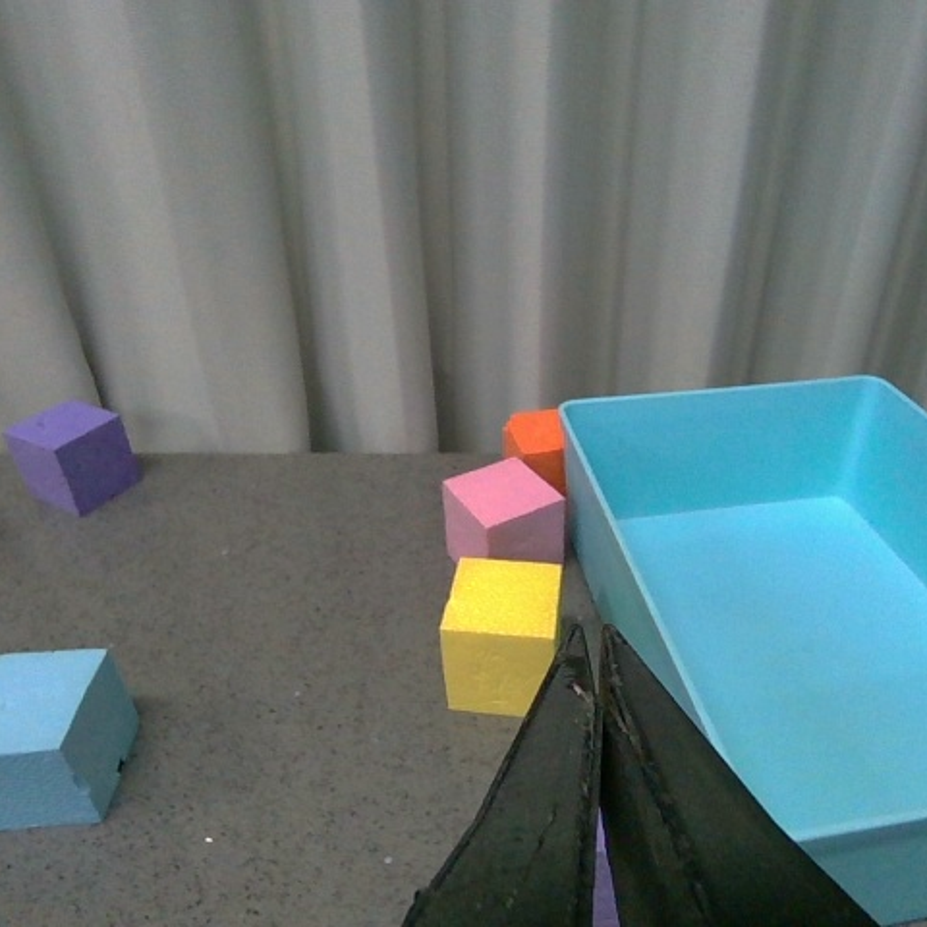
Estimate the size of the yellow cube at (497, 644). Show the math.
Real size ≈ 8.2 cm
Opposite edges: (493, 714), (504, 560)
Size in the image = √((504 − 493)² + (714 − 560)²) = 154 px
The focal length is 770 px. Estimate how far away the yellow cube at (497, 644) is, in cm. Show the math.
Depth = focal length × real size ÷ size in the image = 770 × 8.2 ÷ 154 = 41.0 cm
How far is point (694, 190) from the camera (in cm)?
55.9
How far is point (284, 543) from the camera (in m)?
0.55
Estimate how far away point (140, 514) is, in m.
0.58
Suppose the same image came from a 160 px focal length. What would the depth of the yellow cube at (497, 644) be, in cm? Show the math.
Depth = focal length × real size ÷ size in the image = 160 × 8.2 ÷ 154 = 8.5 cm
